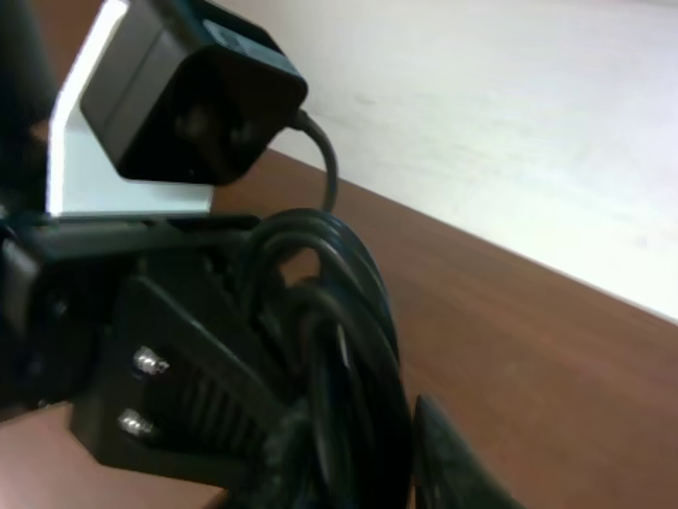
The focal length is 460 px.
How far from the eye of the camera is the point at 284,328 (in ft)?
0.413

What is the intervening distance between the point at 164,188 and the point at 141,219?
0.045 feet

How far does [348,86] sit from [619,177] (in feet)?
1.429

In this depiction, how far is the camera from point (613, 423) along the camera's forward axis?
481mm

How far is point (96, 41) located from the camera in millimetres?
113

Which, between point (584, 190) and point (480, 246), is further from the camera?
point (480, 246)

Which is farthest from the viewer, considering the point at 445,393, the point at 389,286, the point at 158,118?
the point at 389,286

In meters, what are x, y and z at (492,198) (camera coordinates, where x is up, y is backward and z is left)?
(0.084, -0.675, -0.231)

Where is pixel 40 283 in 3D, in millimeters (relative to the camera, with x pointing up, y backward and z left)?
(-7, -111, 69)

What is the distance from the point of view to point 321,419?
0.265 ft

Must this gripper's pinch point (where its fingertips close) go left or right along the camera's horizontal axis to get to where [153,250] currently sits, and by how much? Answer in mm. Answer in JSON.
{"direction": "left", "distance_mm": 57}

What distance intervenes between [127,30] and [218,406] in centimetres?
9.6

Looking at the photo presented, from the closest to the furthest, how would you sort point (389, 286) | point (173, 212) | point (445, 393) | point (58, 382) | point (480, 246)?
point (58, 382), point (173, 212), point (445, 393), point (389, 286), point (480, 246)

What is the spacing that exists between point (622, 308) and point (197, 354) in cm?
63.9

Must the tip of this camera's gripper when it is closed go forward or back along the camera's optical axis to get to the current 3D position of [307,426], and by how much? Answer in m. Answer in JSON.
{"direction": "back", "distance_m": 0.017}

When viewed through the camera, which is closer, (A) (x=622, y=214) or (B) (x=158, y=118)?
(B) (x=158, y=118)

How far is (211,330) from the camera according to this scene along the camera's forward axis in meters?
0.120

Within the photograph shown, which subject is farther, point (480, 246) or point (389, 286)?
point (480, 246)

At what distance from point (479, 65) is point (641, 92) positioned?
19.6 cm

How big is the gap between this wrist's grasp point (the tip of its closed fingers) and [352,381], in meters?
0.009

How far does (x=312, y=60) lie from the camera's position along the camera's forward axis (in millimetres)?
780

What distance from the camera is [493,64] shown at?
56.6 centimetres

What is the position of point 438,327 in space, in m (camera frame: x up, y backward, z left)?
(-0.097, -0.602, -0.133)

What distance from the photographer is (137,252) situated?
125 millimetres

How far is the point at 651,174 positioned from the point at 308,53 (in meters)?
0.554

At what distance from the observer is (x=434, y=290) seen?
2.139 ft

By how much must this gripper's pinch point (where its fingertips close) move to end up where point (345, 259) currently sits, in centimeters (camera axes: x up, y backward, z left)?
(3.3, -1.6, 0.5)
